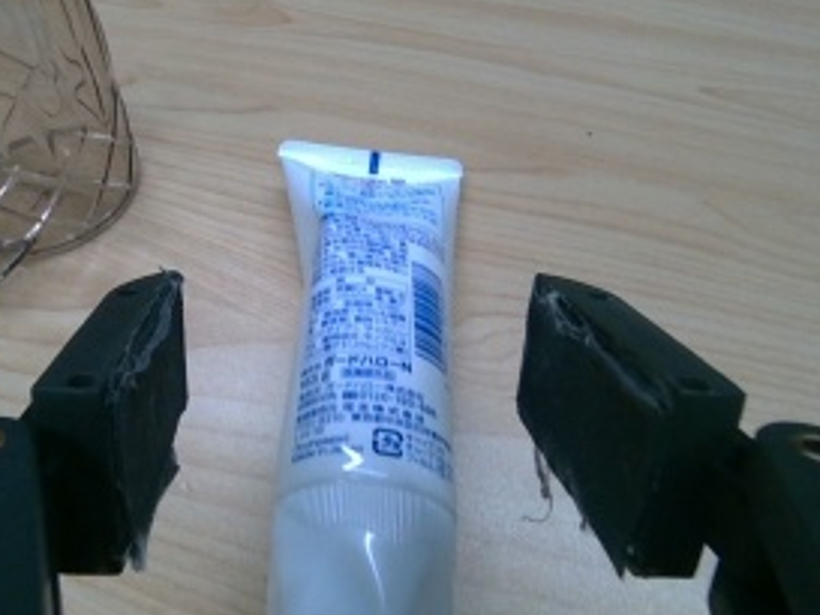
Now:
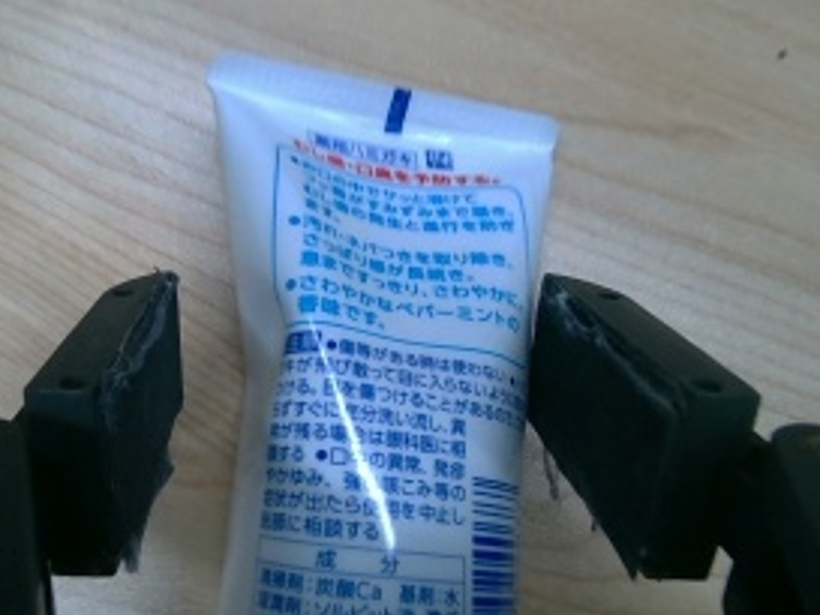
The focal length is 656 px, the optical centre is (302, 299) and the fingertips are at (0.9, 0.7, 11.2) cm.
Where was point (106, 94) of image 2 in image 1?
[226, 181]
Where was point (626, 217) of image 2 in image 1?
[509, 208]
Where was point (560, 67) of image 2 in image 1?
[464, 148]
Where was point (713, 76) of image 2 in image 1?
[551, 145]
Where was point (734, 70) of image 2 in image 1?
[563, 142]
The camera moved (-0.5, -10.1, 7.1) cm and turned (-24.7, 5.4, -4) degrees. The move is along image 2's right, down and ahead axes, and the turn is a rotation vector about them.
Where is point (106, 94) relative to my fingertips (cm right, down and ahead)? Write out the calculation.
In image 1: (226, 181)
Lens distortion: small
Corrected for the turn = (226, 181) rotated by (24.7, -5.4, 4) degrees = (161, -173)
Disparity in y = -173 - 94 = -267 px
Pixels from centre = -173 - 299 = -472 px
Depth = (focal length * move down - pixels from centre * move ahead) / disparity = (656 * (-10.1) - (-472) * 7.1) / (-267) = (-6625.6 - (-3351.2)) / (-267) = -3274.4 / (-267) = 12.3 cm
Right of the camera = (x - centre x) * depth / focal length = (106 - 302) * 12.3 / 656 = -3.7 cm
Down from the camera = (y - centre y) * depth / focal length = (94 - 299) * 12.3 / 656 = -3.8 cm
Offset = (right, down, depth) - fingertips = (-3.7, -3.8, 12.3) - (0.9, 0.7, 11.2) = (-4.6, -4.5, 1.1) cm
If I closed now, would that point be between the fingertips? no
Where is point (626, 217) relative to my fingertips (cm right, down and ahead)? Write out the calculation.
In image 1: (509, 208)
Lens distortion: small
Corrected for the turn = (509, 208) rotated by (24.7, -5.4, 4) degrees = (488, -97)
Disparity in y = -97 - 217 = -314 px
Pixels from centre = -97 - 299 = -396 px
Depth = (focal length * move down - pixels from centre * move ahead) / disparity = (656 * (-10.1) - (-396) * 7.1) / (-314) = (-6625.6 - (-2811.6)) / (-314) = -3814 / (-314) = 12.1 cm
Right of the camera = (x - centre x) * depth / focal length = (626 - 302) * 12.1 / 656 = 6.0 cm
Down from the camera = (y - centre y) * depth / focal length = (217 - 299) * 12.1 / 656 = -1.5 cm
Offset = (right, down, depth) - fingertips = (6.0, -1.5, 12.1) - (0.9, 0.7, 11.2) = (5.1, -2.2, 0.9) cm
If I closed now, would that point be between the fingertips? no
